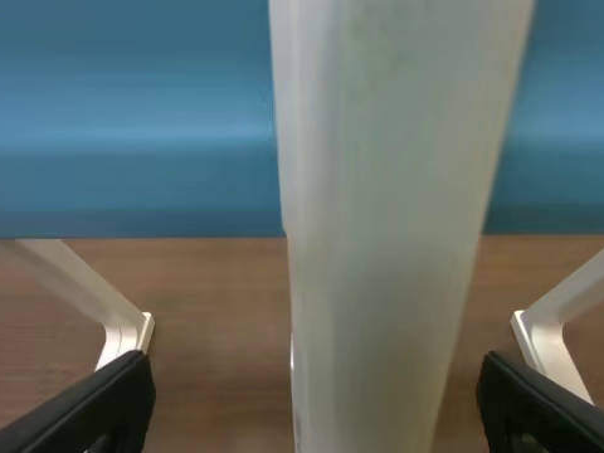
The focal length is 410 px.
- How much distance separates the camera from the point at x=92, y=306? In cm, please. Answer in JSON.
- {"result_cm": 24.4}
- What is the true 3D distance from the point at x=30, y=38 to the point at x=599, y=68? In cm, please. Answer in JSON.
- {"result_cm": 10.2}
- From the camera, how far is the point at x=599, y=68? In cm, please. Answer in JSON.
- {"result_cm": 7.0}
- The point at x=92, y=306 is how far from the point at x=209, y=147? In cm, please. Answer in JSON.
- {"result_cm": 20.8}
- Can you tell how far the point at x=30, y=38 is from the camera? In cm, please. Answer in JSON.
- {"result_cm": 7.6}
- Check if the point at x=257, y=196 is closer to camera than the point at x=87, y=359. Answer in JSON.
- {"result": true}
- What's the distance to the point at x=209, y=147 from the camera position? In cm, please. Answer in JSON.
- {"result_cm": 7.5}
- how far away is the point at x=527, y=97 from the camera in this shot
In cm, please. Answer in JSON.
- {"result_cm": 7.2}
